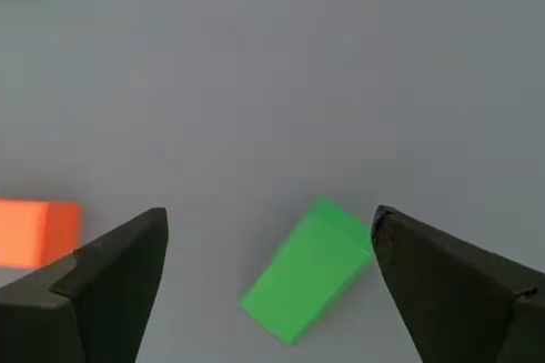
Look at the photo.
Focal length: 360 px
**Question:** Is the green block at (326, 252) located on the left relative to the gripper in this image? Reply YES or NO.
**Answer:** NO

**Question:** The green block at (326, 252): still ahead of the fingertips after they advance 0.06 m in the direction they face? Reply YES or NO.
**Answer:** NO

